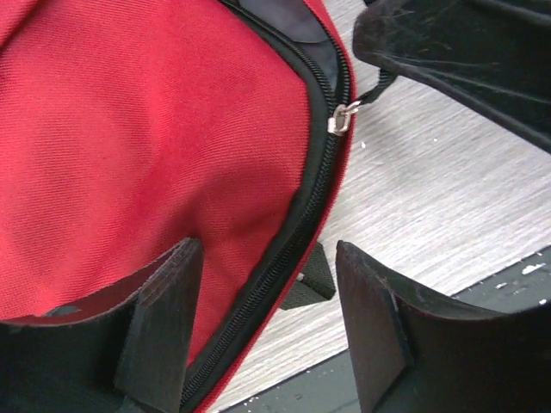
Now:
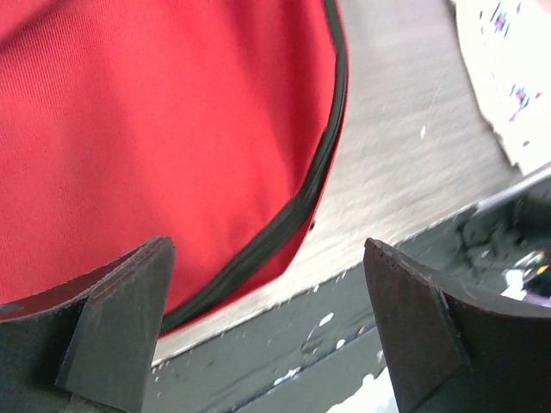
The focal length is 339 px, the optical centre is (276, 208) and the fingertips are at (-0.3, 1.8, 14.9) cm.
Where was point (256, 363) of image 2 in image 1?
[349, 397]
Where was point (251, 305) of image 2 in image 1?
[335, 340]
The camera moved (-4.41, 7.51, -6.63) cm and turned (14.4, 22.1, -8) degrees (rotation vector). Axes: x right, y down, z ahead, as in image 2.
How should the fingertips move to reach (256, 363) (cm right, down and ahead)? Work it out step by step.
In image 1: (349, 397)
Lens distortion: small
With the camera's turn undone = (349, 397) rotated by (-14.4, -22.1, 8) degrees = (178, 533)
Parallax in y = 533 - 363 = 170 px
Pixels from centre = 533 - 208 = 325 px
Depth = (focal length × move down - pixels from centre × move ahead) / parallax = (339 × 7.51 - 325 × (-6.63)) / 170 = (2545.89 - (-2154.75)) / 170 = 4700.64 / 170 = 27.7 cm
Right of the camera = (x - centre x) × depth / focal length = (256 - 276) × 27.7 / 339 = -1.6 cm
Down from the camera = (y - centre y) × depth / focal length = (363 - 208) × 27.7 / 339 = 12.7 cm
From the fingertips = (right, down, depth) - fingertips = (-1.6, 12.7, 27.7) - (-0.3, 1.8, 14.9) = (-1.3, 10.9, 12.8) cm
Would the fingertips close on that exact spot? no
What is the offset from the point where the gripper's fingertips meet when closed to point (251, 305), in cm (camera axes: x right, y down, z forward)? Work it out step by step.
In image 1: (335, 340)
Lens distortion: small
With the camera's turn undone = (335, 340) rotated by (-14.4, -22.1, 8) degrees = (172, 455)
Parallax in y = 455 - 305 = 150 px
Pixels from centre = 455 - 208 = 247 px
Depth = (focal length × move down - pixels from centre × move ahead) / parallax = (339 × 7.51 - 247 × (-6.63)) / 150 = (2545.89 - (-1637.61)) / 150 = 4183.5 / 150 = 27.9 cm
Right of the camera = (x - centre x) × depth / focal length = (251 - 276) × 27.9 / 339 = -2.1 cm
Down from the camera = (y - centre y) × depth / focal length = (305 - 208) × 27.9 / 339 = 8.0 cm
From the fingertips = (right, down, depth) - fingertips = (-2.1, 8.0, 27.9) - (-0.3, 1.8, 14.9) = (-1.8, 6.2, 13.0) cm
Would the fingertips close on that exact spot? no
